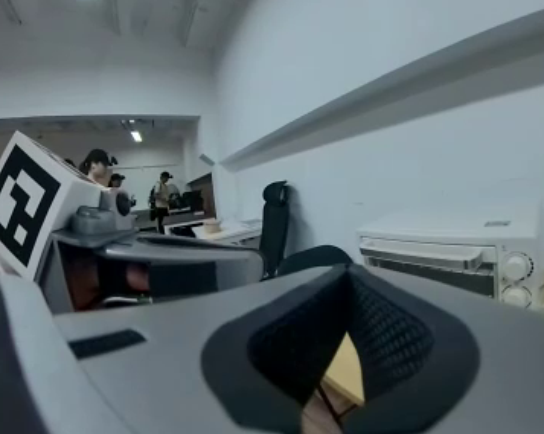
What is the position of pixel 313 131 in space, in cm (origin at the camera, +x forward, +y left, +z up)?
(130.9, -23.2, 50.8)

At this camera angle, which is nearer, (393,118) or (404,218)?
(404,218)

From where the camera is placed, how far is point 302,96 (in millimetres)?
1107

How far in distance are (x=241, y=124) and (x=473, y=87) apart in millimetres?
1904

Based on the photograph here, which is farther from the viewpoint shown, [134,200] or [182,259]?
[134,200]

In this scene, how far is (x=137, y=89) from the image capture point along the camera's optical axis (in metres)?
2.851

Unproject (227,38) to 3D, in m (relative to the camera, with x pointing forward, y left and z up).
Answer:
(2.331, 0.679, 2.065)

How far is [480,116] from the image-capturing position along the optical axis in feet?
1.570

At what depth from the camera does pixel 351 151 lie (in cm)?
106.2

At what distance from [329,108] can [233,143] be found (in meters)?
1.504

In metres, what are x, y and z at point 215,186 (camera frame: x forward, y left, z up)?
(3.240, 0.771, 0.392)

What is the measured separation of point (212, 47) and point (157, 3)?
1088 millimetres

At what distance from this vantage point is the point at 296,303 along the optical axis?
0.085m

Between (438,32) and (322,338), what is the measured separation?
2.586 ft

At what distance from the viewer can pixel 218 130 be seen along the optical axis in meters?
2.949

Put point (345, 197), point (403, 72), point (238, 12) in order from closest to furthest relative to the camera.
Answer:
point (403, 72)
point (345, 197)
point (238, 12)

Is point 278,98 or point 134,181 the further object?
point 134,181

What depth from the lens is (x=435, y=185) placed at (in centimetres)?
70.3

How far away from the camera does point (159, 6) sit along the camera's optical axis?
7.110 ft

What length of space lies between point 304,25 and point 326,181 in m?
0.925

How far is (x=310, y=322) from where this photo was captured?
0.295 feet

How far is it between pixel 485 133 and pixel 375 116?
48.6 cm

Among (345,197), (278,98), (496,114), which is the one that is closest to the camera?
(496,114)
